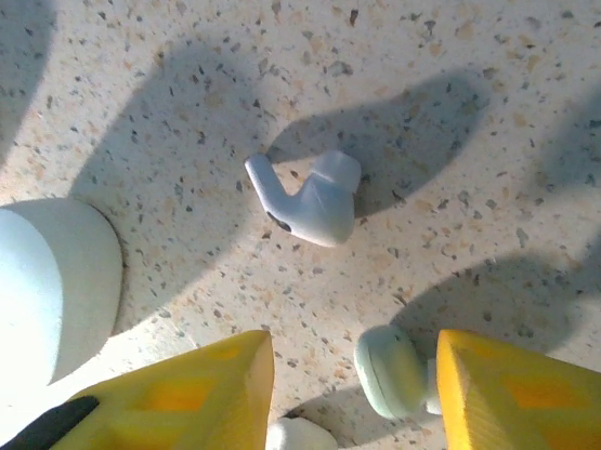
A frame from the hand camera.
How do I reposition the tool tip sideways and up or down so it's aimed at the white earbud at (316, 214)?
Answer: Left 0.8 centimetres, up 2.7 centimetres
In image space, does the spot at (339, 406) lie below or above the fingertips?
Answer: Below
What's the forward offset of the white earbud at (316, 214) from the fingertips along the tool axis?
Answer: About 1.4 centimetres
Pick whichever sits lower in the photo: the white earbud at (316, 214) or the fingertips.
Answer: The fingertips
